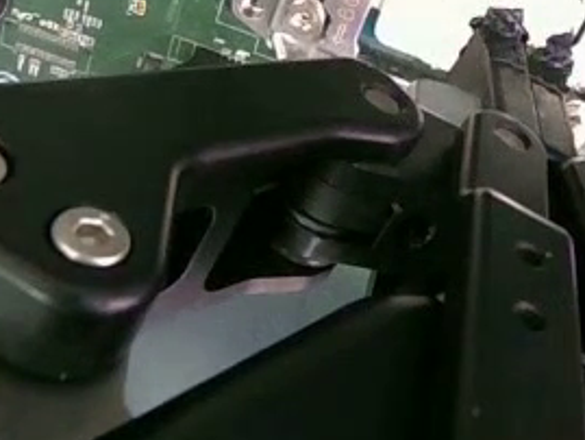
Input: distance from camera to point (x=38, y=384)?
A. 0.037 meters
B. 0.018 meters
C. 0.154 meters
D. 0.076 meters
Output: D.
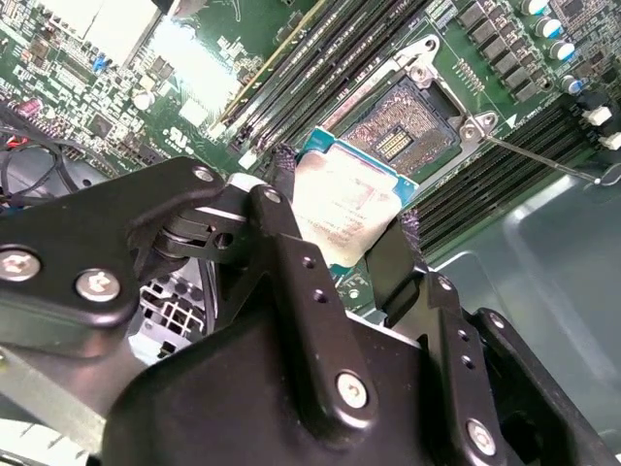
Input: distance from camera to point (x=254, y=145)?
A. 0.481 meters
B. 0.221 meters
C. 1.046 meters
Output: B.
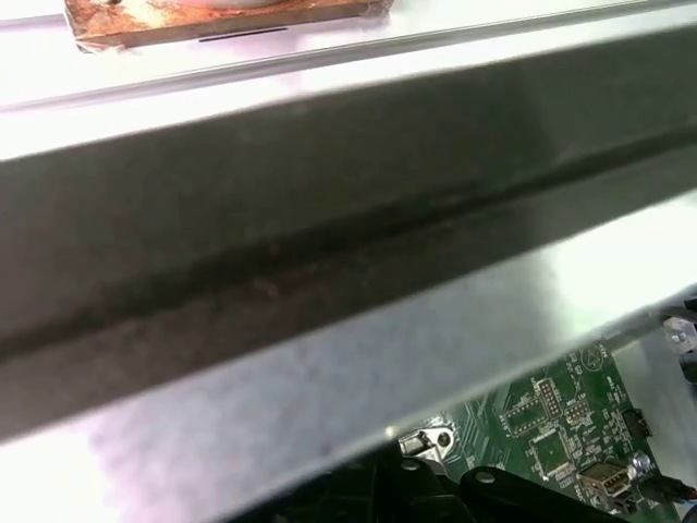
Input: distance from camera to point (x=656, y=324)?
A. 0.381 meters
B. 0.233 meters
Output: B.
